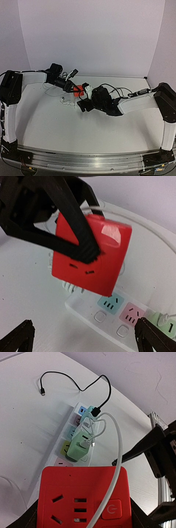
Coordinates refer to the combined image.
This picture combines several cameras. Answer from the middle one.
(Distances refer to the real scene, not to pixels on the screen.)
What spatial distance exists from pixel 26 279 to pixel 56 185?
9.20 inches

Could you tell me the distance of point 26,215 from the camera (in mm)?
86

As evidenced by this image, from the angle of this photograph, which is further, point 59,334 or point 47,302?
point 47,302

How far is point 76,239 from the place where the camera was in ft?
0.298

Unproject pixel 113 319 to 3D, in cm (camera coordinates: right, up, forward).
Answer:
(3.9, -8.4, 17.7)

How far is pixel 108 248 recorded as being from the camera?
0.288 ft

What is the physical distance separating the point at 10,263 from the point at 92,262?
274 millimetres

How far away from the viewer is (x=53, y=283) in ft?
0.815

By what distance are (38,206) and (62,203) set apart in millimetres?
27

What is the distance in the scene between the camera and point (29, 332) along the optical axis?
83 mm

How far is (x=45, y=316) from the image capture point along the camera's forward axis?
20.7cm

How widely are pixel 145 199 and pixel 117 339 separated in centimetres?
43.8

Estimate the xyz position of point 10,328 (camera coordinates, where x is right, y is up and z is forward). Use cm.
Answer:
(-14.7, -12.2, 18.6)

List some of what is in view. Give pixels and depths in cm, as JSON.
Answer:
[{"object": "long white socket", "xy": [91, 310], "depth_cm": 18.7}, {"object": "red cube-shaped plug", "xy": [95, 260], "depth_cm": 9.3}]

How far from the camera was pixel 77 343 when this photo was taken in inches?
7.07

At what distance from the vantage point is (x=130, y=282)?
0.250 metres

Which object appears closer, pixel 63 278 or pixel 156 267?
pixel 63 278
